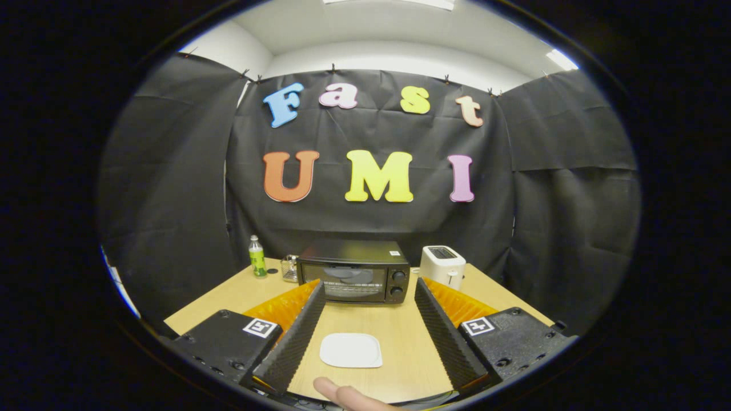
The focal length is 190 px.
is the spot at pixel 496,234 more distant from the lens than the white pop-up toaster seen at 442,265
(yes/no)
yes
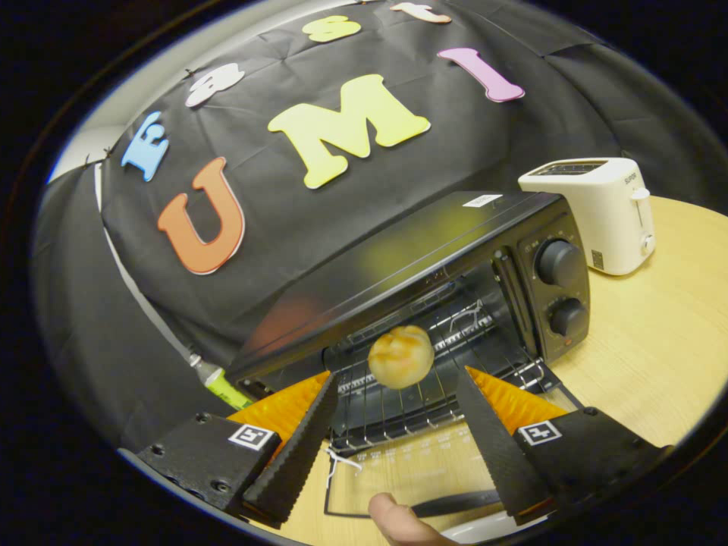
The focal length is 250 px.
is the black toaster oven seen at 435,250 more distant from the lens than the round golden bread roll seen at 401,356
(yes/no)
no
